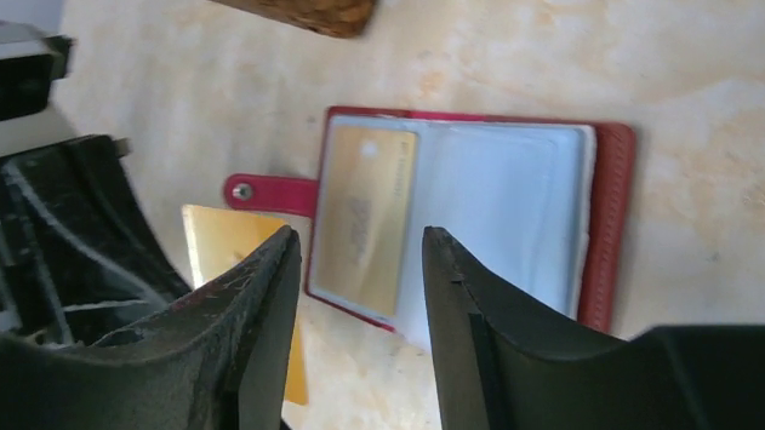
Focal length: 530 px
Which half, bottom or top, does the red card holder at (257, 193) occupy after the frame is given a three-quarter turn anticlockwise?
Answer: top
Sliding the red card holder at (257, 193) straight sideways out of the frame, which way is the longer trip, left or right?
Answer: right
